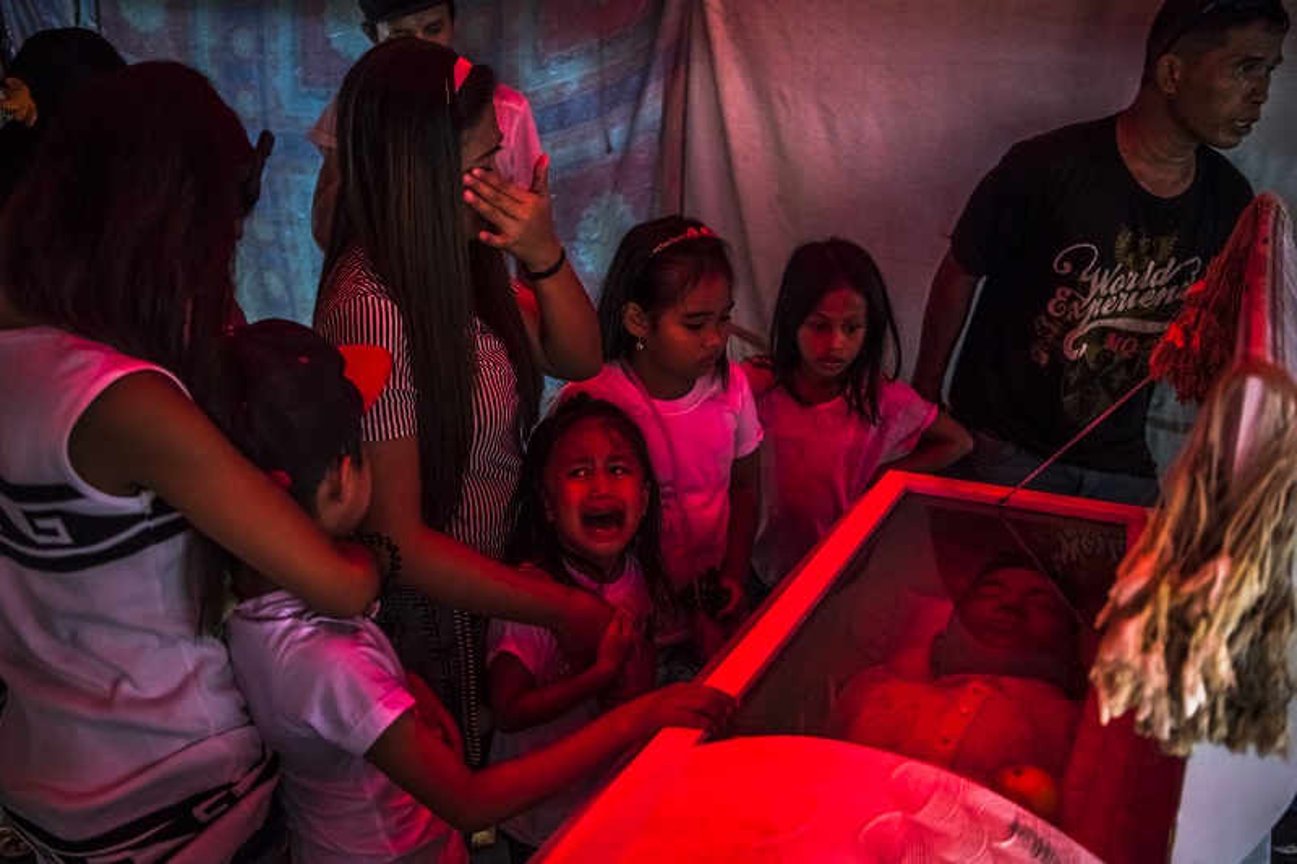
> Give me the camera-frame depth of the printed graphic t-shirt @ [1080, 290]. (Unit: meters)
2.8 m.
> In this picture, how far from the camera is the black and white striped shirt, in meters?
2.0 m.
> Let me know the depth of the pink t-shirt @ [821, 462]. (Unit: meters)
2.7 m.
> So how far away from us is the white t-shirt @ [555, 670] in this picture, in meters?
2.2 m.
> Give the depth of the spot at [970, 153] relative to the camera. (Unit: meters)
3.2 m.
